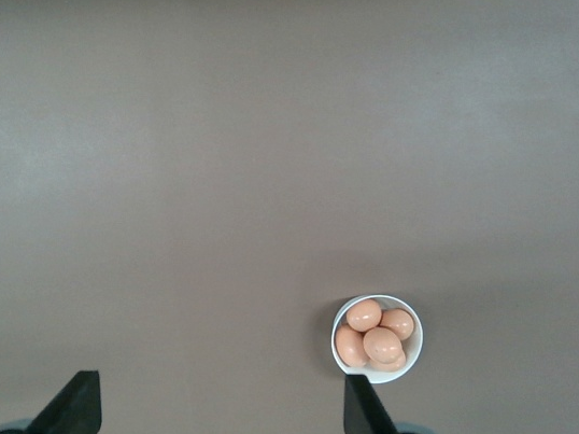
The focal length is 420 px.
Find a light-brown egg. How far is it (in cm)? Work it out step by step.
Position in the image: (381, 341)
Opposite edges: (373, 328), (390, 362)
Size in pixels = √((390 - 373)² + (362 - 328)²) = 38 px
Physical size ≈ 4.5 cm
Distance = focal length · physical size / size in pixels = 420 · 4.5 / 38 = 49.7 cm
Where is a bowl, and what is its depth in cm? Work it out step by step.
Position in the image: (412, 347)
Opposite edges: (377, 295), (377, 382)
Size in pixels = 382 - 295 = 87 px
Physical size ≈ 11.4 cm
Distance = focal length · physical size / size in pixels = 420 · 11.4 / 87 = 55.0 cm
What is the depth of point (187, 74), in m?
0.537
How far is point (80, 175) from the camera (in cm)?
54.9
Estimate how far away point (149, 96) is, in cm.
53.9
